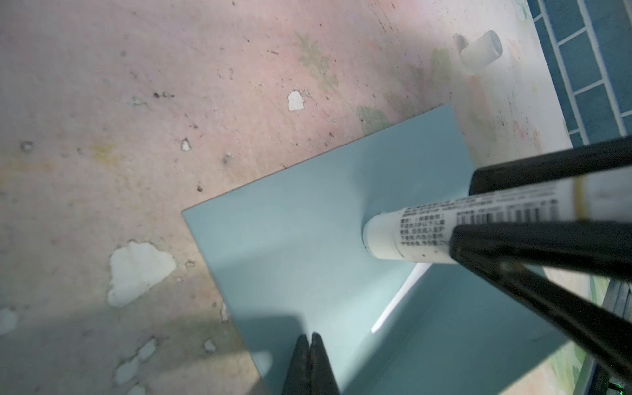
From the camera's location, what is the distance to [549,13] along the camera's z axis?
41.6 cm

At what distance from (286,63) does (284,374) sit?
0.461ft

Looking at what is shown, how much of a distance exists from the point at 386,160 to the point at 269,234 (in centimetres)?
9.1

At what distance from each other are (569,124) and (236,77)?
633 mm

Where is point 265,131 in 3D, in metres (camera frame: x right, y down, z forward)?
(-0.020, -0.038, 0.106)

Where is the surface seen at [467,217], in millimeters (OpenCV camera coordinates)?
(60, 1, 83)

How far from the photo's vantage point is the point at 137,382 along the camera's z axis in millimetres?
71

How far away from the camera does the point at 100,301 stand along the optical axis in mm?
70

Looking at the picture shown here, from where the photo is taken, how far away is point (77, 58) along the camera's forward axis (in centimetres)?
7.7

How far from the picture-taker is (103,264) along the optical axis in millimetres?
72

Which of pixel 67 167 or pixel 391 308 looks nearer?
pixel 67 167

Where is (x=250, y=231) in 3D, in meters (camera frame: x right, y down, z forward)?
(-0.025, 0.006, 0.095)

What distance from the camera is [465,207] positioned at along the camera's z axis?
0.085m

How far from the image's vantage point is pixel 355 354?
0.109 metres

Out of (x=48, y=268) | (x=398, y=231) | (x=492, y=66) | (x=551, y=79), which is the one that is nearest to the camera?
(x=48, y=268)

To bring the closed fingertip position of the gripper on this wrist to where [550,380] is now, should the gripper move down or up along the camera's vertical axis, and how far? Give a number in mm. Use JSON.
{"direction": "down", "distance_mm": 94}

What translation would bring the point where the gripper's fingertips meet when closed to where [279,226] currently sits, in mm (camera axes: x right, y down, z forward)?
(-12, -46, 7)

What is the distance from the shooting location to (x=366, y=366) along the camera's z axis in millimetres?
111

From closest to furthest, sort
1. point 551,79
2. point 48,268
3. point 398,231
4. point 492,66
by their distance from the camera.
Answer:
point 48,268 < point 398,231 < point 492,66 < point 551,79

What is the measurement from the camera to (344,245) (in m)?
0.116

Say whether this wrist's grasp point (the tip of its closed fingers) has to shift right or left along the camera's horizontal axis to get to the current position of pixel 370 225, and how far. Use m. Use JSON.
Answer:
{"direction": "right", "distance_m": 0.035}

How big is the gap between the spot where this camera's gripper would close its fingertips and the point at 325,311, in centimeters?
1.6

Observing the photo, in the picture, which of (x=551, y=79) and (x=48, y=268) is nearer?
(x=48, y=268)

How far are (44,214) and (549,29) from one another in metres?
0.722

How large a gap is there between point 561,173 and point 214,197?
0.124m

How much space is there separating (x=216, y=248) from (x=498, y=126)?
305 millimetres
